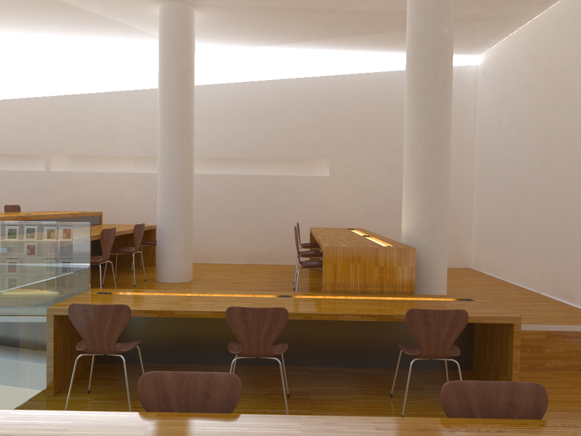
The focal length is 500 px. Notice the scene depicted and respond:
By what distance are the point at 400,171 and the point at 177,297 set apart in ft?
16.0

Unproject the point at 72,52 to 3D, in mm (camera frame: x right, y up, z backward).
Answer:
(-3384, 2572, -7826)

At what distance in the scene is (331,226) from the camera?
779 cm

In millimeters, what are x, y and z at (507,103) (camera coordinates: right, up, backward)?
(2842, 1505, -6589)

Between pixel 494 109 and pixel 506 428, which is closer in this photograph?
pixel 506 428

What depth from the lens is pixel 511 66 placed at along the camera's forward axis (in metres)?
6.49

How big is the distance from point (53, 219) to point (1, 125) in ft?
9.78

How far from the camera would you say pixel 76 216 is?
638cm

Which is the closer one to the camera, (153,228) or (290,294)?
(290,294)

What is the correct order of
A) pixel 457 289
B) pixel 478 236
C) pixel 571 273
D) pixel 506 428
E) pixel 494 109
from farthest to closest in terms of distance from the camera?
pixel 478 236
pixel 494 109
pixel 457 289
pixel 571 273
pixel 506 428

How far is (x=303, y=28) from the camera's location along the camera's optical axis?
6521 mm

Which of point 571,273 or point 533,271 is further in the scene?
point 533,271

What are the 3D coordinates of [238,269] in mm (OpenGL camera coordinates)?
(-748, -732, -7174)

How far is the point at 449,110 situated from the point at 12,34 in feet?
20.3

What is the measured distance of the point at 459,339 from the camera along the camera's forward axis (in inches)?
162

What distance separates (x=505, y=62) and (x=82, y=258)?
5749 millimetres

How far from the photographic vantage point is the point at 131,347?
3257 millimetres

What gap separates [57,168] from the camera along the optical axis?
800 centimetres

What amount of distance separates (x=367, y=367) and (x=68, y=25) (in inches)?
233

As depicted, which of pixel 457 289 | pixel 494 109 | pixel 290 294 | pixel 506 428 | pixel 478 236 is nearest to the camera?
pixel 506 428

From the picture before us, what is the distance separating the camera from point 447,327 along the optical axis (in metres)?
3.12

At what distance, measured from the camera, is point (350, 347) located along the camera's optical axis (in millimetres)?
4107

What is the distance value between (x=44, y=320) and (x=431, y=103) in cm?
360
